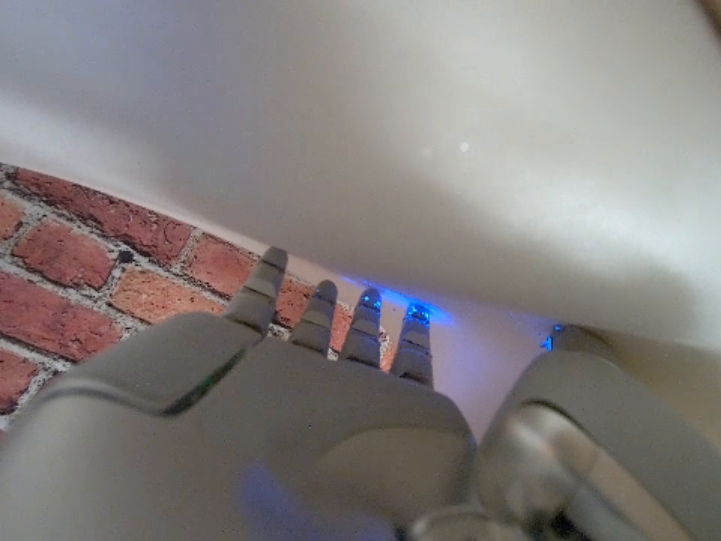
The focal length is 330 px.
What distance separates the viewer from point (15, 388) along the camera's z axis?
1.338 ft

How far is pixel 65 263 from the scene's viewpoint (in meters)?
0.434

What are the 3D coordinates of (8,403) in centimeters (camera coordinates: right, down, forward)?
(-38.6, 13.7, 40.5)

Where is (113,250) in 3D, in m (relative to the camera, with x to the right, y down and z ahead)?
(-0.304, -0.022, 0.448)

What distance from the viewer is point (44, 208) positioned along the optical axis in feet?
1.426

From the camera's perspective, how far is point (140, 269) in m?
0.453

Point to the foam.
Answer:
(506, 151)

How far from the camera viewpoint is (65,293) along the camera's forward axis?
1.412ft

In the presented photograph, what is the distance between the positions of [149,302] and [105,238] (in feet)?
0.290

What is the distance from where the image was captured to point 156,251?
0.460 m

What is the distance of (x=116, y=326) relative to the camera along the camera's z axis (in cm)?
43.9

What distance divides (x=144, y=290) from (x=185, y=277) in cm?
4.7

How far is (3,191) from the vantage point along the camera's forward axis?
427 mm
